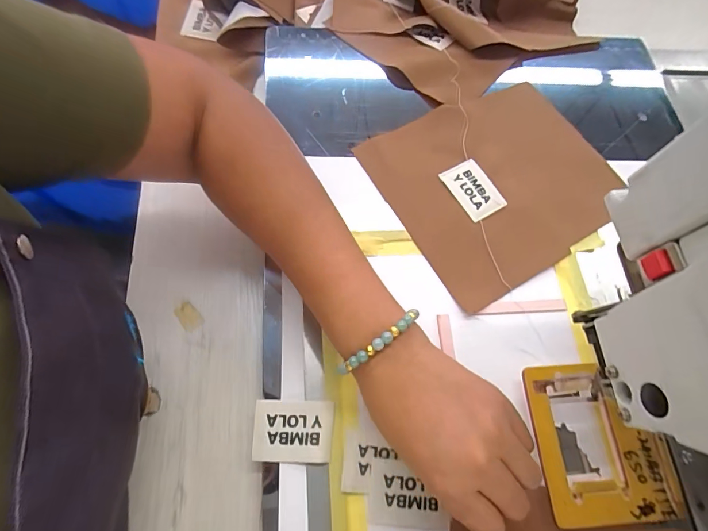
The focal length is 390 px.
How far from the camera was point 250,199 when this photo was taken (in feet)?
0.86

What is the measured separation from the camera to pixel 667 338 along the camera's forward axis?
20.1cm

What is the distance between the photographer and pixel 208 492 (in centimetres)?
28.4

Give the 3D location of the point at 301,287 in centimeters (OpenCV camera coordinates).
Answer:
(-3.4, 1.4, 26.0)

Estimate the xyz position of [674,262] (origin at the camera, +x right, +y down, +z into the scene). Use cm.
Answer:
(16.2, -0.2, 19.9)

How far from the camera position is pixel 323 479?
276 mm

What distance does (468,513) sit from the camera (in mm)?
218

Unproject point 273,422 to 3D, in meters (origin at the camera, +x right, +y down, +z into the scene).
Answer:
(-0.058, 0.114, 0.286)

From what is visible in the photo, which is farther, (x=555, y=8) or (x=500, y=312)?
(x=555, y=8)

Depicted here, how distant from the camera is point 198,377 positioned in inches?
12.45

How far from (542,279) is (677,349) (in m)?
0.16

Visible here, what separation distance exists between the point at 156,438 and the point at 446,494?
21.3 centimetres

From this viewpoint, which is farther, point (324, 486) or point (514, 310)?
point (514, 310)

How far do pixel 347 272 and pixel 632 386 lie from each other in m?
0.18

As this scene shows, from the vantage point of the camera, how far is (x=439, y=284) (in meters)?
0.34

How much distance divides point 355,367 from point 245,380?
0.372ft

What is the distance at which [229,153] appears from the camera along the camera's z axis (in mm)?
264

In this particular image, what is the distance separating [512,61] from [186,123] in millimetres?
372

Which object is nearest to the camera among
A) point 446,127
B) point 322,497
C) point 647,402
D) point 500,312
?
point 647,402

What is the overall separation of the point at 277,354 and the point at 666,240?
0.26 metres

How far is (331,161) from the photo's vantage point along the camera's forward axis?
37.1 centimetres

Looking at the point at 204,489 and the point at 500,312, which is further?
the point at 500,312

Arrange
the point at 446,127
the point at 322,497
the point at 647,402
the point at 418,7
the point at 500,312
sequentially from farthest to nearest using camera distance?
the point at 418,7, the point at 446,127, the point at 500,312, the point at 322,497, the point at 647,402
